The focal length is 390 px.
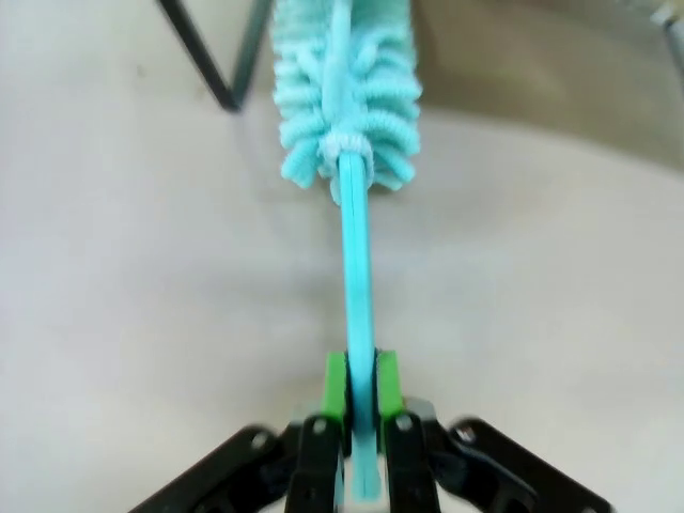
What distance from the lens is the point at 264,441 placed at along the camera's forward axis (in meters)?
0.10

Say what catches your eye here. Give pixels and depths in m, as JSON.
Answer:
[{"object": "black shelf leg", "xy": [204, 59], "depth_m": 0.164}, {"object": "teal fluffy duster", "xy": [347, 87], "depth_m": 0.149}]

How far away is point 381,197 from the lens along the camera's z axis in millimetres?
225

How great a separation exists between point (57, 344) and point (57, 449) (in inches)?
3.24

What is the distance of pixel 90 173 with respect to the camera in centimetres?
22.3

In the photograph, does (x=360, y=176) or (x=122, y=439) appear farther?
(x=122, y=439)

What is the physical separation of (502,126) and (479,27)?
3.39 inches

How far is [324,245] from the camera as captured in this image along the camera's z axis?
0.22 meters

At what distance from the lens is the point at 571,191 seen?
22.9 centimetres

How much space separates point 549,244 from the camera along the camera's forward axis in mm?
225

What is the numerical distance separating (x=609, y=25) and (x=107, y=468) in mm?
544

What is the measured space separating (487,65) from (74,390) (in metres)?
0.37

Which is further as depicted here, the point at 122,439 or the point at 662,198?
the point at 662,198

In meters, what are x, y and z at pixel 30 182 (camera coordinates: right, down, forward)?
(-0.244, -0.063, 0.222)

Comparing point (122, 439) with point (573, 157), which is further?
point (573, 157)

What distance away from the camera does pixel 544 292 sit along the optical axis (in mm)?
222

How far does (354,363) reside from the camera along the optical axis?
0.14 metres

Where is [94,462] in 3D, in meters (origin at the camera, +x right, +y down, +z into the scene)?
(-0.178, 0.139, 0.205)
